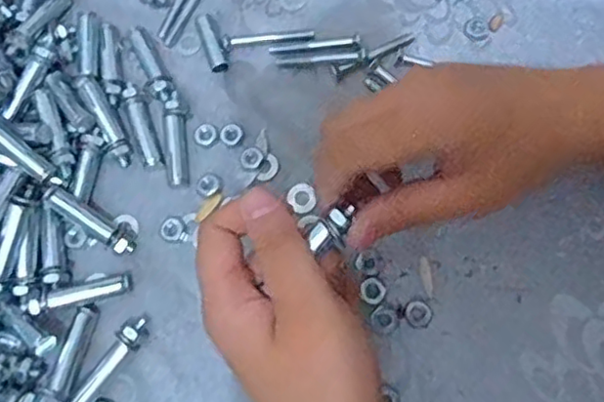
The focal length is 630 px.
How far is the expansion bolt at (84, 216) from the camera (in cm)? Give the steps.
Edges: (45, 191), (134, 248)
Physical span: about 5.8 cm
Span in pixels = sqrt((134 - 45)^2 + (248 - 191)^2) = 106 px
Depth = focal length * physical span / span in pixels = 630 * 5.8 / 106 = 34.5 cm
